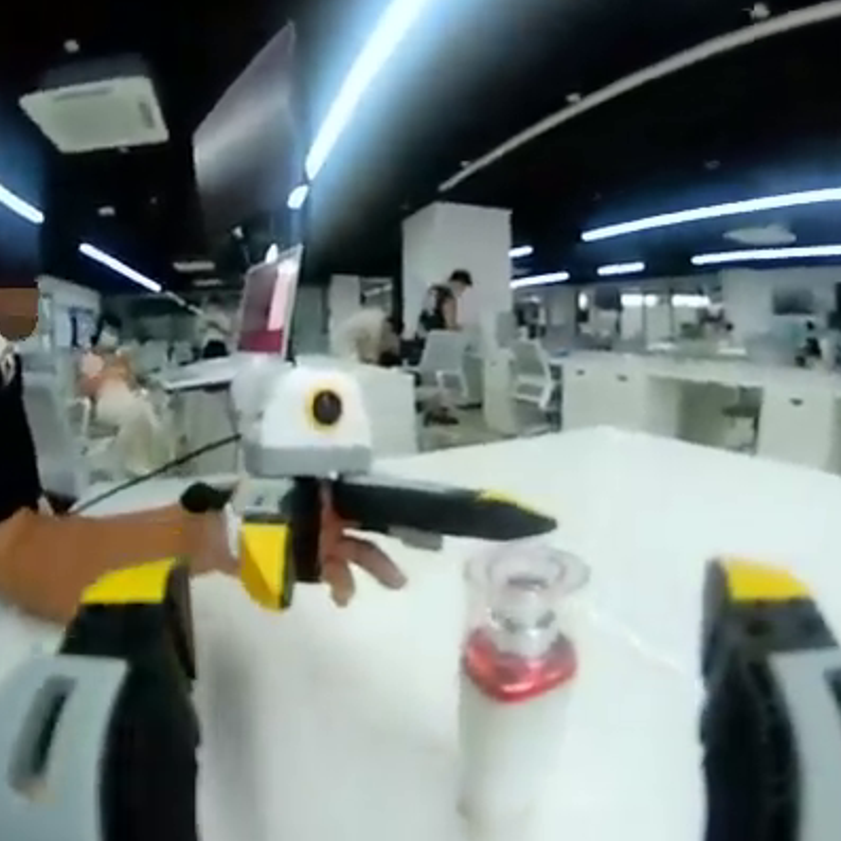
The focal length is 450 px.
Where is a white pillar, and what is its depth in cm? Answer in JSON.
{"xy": [445, 236], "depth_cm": 505.6}
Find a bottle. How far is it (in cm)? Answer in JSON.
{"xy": [517, 668], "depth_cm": 13.3}
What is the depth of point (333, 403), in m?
0.26
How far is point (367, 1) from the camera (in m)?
1.65
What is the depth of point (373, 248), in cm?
541.5
